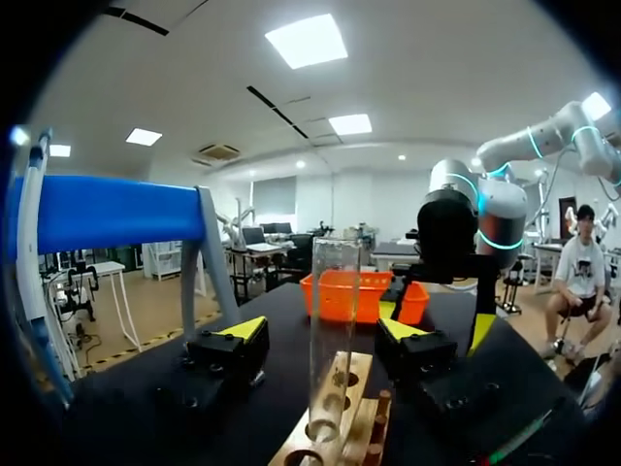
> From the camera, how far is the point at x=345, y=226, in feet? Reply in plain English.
Seen from the camera, the point at x=345, y=226 lies at a depth of 17.2 ft.
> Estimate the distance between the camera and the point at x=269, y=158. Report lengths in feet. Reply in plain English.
The depth of the point at x=269, y=158 is 13.4 ft.
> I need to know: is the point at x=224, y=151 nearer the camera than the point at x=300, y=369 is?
No
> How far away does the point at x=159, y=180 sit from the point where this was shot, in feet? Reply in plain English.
From the viewpoint of this photo, the point at x=159, y=180 is 11.0 ft away.
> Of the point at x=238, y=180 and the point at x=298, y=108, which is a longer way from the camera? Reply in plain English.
Given the point at x=238, y=180 and the point at x=298, y=108, the farther one from the lens is the point at x=238, y=180.
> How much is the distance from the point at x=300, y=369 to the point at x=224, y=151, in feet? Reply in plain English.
The 3D distance between the point at x=300, y=369 and the point at x=224, y=151 comes to 14.4 ft.
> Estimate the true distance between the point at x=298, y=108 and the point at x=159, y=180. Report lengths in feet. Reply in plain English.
As the crow flies, the point at x=298, y=108 to the point at x=159, y=180 is 11.2 ft.
